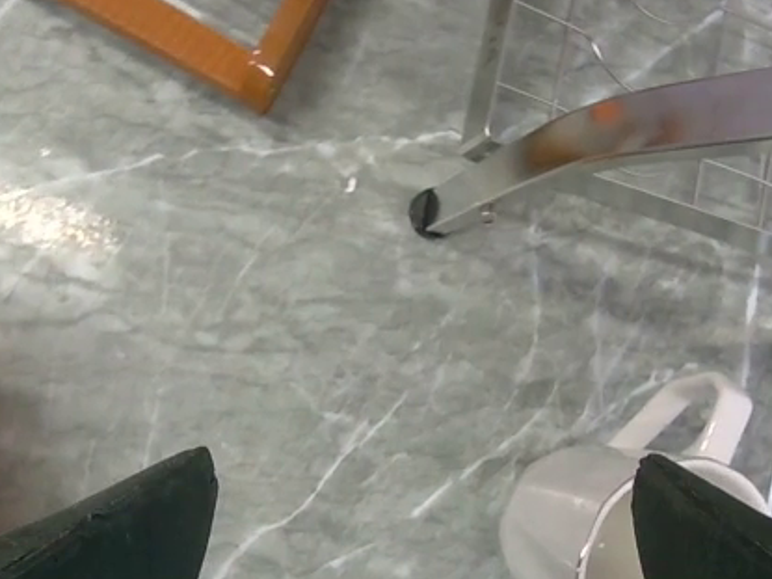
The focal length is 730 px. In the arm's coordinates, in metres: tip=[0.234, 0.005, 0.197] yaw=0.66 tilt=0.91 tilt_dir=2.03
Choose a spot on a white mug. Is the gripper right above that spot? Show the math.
White mug: at (568, 535)
Where the gripper would land: (334, 420)
Offset right in the picture: about 0.073 m
Offset up in the picture: about -0.035 m
Picture right, in the arm's axes = (cos(yaw), sin(yaw)) = (cos(0.66), sin(0.66)) = (0.790, 0.613)
Picture up, in the arm's axes = (-sin(yaw), cos(yaw)) = (-0.613, 0.790)
Move = offset right * picture right + offset up * picture up = 0.073 * (0.790, 0.613) + (-0.035) * (-0.613, 0.790) = (0.079, 0.017) m
Target = tip + move = (0.234, 0.005) + (0.079, 0.017) = (0.313, 0.022) m
Length of the move = sqrt(0.079^2 + 0.017^2) = 0.081 m
Lined up (within 0.02 m)? 0.081 >= 0.02, so no
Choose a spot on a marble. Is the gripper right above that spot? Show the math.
Marble: at (134, 270)
Where the gripper would land: (334, 420)
Offset right in the picture: about -0.086 m
Offset up in the picture: about 0.065 m
Picture right, in the arm's axes = (cos(yaw), sin(yaw)) = (cos(0.66), sin(0.66)) = (0.790, 0.613)
Picture up, in the arm's axes = (-sin(yaw), cos(yaw)) = (-0.613, 0.790)
Move = offset right * picture right + offset up * picture up = -0.086 * (0.790, 0.613) + 0.065 * (-0.613, 0.790) = (-0.108, -0.001) m
Target = tip + move = (0.234, 0.005) + (-0.108, -0.001) = (0.126, 0.004) m
Length of the move = sqrt((-0.108)^2 + (-0.001)^2) = 0.108 m
Lined up (within 0.02 m)? 0.108 >= 0.02, so no
